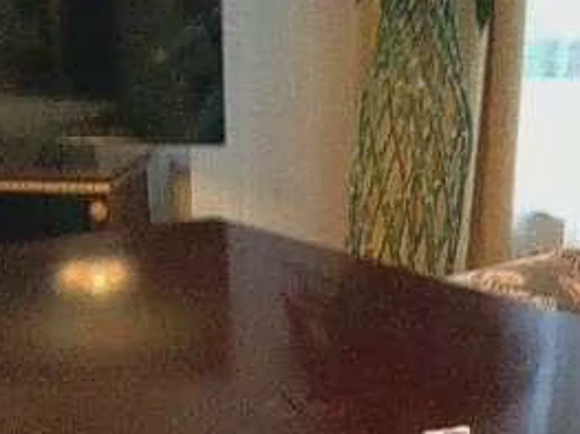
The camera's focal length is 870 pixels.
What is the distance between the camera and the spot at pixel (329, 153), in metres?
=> 3.068 m
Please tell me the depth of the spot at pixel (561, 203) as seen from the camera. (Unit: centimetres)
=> 267.3 cm
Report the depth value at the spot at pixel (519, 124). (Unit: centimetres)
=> 269.3 cm
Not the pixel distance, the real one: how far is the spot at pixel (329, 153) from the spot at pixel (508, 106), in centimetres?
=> 66.6 cm
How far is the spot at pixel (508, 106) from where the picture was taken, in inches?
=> 106.0 in
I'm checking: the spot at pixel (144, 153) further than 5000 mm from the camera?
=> no
